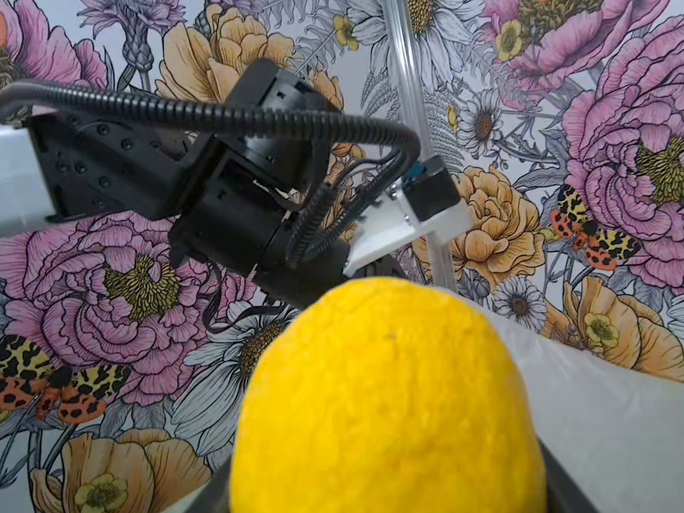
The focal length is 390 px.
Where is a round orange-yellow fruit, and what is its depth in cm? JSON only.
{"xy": [387, 455], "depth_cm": 6.1}
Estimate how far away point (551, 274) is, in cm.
75.1
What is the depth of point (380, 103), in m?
0.864
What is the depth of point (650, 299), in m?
0.620
